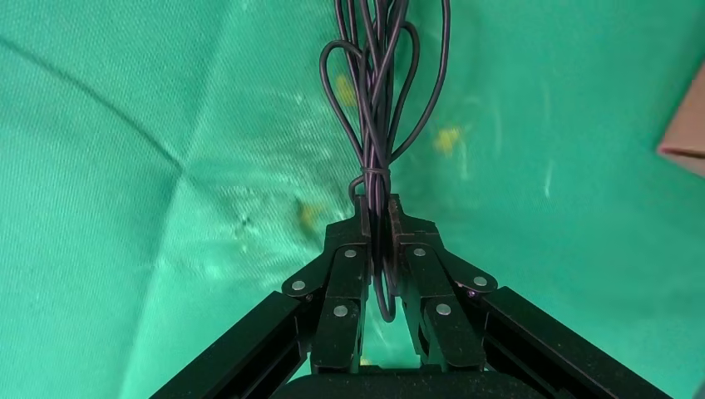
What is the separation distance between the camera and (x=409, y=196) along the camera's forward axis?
18.8cm

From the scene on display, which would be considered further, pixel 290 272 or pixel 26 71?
pixel 290 272

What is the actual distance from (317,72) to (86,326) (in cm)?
15.6

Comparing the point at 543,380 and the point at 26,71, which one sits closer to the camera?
the point at 543,380

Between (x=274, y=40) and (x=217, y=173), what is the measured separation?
6.2cm

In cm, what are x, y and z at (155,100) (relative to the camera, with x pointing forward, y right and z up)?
(14.5, -8.0, 4.2)

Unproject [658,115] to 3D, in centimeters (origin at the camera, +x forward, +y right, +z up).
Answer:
(21.5, 18.2, 5.3)

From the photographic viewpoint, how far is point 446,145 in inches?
7.28

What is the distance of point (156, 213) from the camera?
0.519ft

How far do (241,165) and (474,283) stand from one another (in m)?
0.111

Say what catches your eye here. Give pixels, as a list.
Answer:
- looped cord (379,91)

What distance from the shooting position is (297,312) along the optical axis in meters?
0.093

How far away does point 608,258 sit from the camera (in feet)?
0.792

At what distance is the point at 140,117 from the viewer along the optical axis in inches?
5.73

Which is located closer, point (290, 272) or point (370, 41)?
point (370, 41)

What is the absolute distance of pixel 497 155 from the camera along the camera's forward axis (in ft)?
0.638

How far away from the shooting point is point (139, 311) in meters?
0.170
